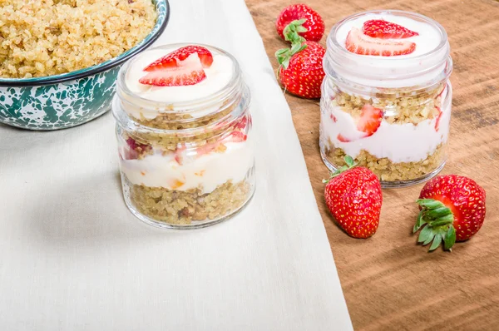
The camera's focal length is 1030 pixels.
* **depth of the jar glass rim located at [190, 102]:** 0.56 m.
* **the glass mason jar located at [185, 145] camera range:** 0.57 m.
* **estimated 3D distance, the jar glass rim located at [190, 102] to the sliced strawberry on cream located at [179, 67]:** 0.03 m.
